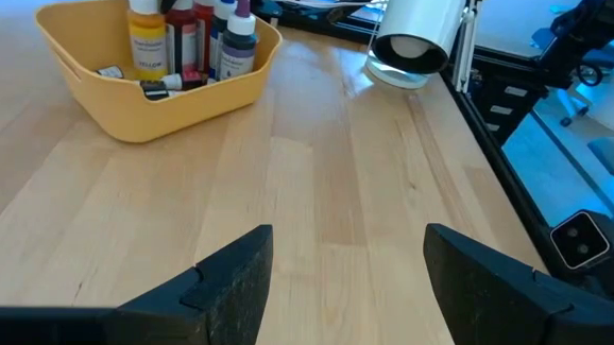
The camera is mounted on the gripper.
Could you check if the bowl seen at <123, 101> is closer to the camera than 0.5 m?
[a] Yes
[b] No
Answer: a
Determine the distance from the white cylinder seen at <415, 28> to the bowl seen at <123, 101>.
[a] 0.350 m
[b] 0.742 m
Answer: a
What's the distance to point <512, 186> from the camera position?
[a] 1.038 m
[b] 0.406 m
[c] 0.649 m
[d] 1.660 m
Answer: b
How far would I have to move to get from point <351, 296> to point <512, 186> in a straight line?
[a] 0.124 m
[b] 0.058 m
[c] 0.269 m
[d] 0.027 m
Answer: c
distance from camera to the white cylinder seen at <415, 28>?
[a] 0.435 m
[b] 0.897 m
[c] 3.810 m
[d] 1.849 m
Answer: a
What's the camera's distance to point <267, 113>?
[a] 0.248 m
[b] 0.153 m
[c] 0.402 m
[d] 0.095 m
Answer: c
